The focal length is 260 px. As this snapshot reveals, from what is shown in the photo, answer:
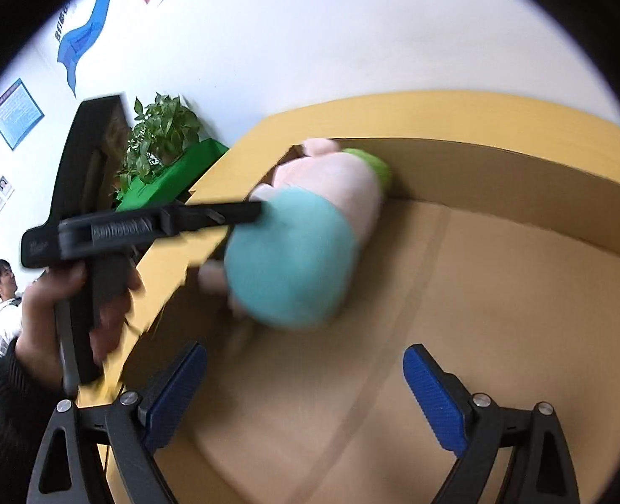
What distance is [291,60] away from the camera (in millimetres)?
596

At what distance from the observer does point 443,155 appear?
20.2 cm

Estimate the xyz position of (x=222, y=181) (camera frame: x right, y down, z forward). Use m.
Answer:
(-0.183, -0.151, 0.512)

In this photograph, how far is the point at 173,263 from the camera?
1.257 ft

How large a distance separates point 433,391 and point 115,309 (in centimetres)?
17.6

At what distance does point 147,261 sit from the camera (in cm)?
44.2

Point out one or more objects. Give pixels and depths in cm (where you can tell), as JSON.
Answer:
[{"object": "box floor", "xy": [469, 295], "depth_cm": 16.8}, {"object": "potted plant", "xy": [158, 135]}]

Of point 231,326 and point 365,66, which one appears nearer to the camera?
point 231,326

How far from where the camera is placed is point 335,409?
6.09 inches

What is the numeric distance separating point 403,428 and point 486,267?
0.138 m

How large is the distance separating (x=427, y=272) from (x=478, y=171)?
107 mm

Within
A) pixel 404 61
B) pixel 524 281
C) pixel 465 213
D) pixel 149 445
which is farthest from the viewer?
pixel 404 61

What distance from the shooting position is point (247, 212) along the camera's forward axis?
0.506 feet

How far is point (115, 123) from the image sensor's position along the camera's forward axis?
99 millimetres

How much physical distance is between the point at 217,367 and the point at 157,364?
0.059 meters

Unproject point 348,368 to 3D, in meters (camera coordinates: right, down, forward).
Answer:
(0.028, 0.083, 0.172)

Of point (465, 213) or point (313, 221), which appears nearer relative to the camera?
point (313, 221)

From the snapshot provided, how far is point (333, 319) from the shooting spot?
203 millimetres
